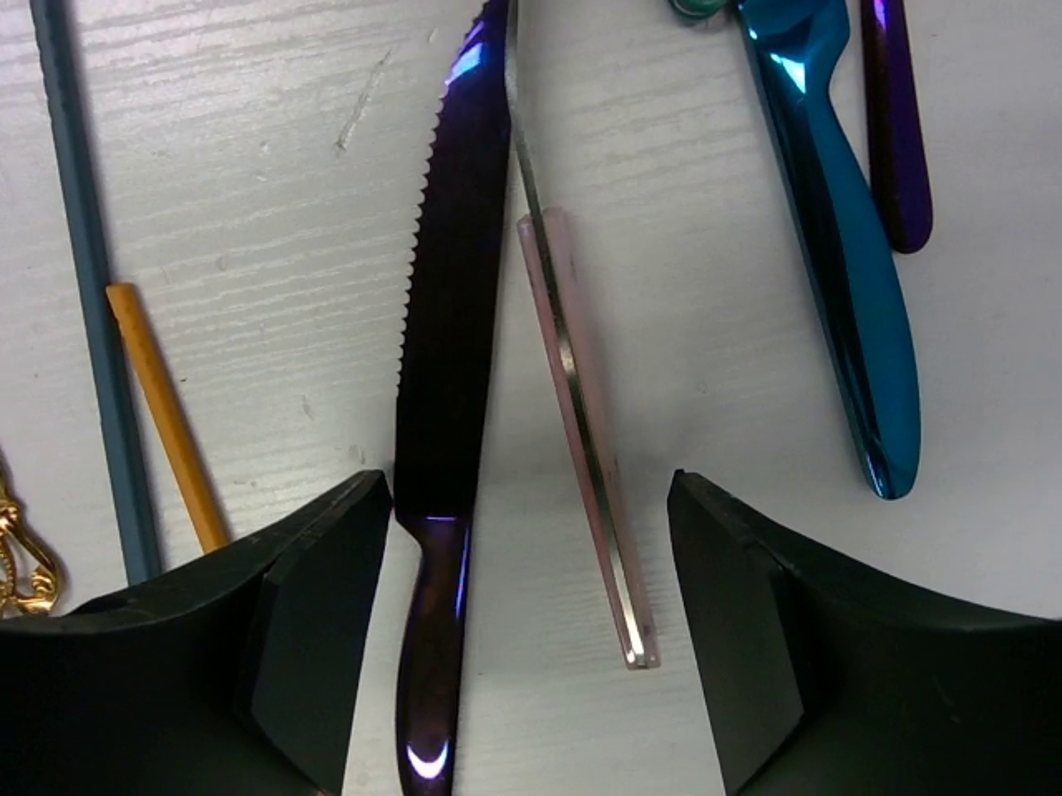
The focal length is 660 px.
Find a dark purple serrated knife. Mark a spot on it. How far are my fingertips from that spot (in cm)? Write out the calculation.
Where the fingertips would meet: at (525, 486), depth ≈ 14.9 cm
Dark purple serrated knife: at (448, 349), depth ≈ 14.2 cm
Ahead = object depth - fingertip depth = 14.2 - 14.9 = -0.7 cm
Right of the fingertips ≈ -1.7 cm
Down from the fingertips ≈ -3.1 cm
Total distance = √(ahead² + right² + down²) = √((-0.7)² + (-1.7)² + (-3.1)²) = 3.6 cm
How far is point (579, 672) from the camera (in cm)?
17.3
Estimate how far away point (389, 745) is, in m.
0.180
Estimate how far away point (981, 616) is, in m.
0.066
